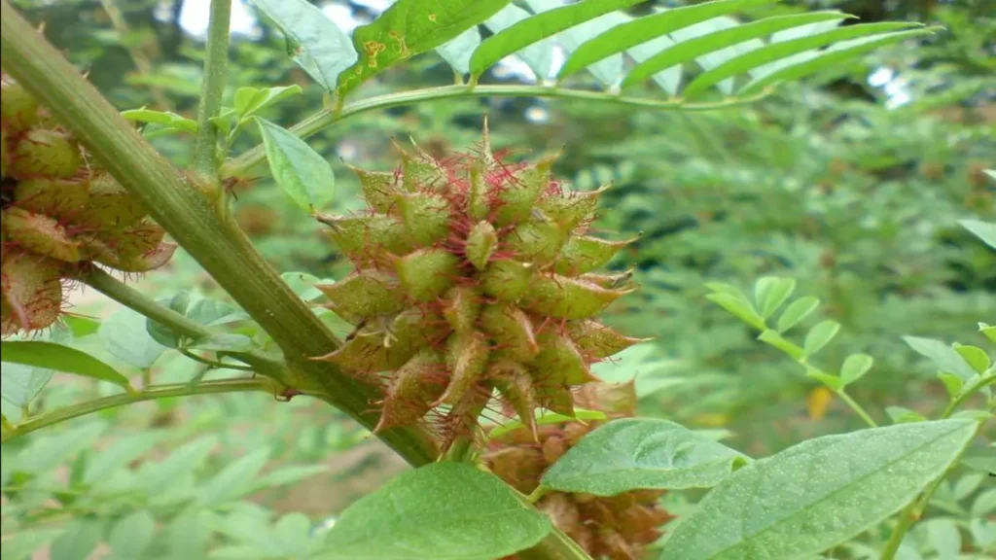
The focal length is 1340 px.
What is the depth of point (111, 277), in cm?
16.4
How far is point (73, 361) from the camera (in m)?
0.17
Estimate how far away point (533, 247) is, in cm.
16.2
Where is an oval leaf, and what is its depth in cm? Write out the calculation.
Position in the image: (640, 458)
Opposite edges: (547, 471), (742, 454)
Apparent span = sqrt((742 - 547)**2 + (471 - 454)**2) = 196 px
True span ~ 2.4 cm
Depth = focal length * true span / apparent span = 1340 * 2.4 / 196 = 16.4 cm
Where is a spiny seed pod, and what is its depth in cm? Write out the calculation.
Position in the image: (471, 289)
Opposite edges: (319, 217), (635, 340)
Apparent span = sqrt((635 - 319)**2 + (340 - 217)**2) = 339 px
True span ~ 4.1 cm
Depth = focal length * true span / apparent span = 1340 * 4.1 / 339 = 16.2 cm
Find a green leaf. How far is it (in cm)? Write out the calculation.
Position in the image: (787, 52)
Opposite edges: (681, 93), (918, 24)
Apparent span = sqrt((918 - 681)**2 + (93 - 24)**2) = 247 px
True span ~ 3.8 cm
Depth = focal length * true span / apparent span = 1340 * 3.8 / 247 = 20.6 cm
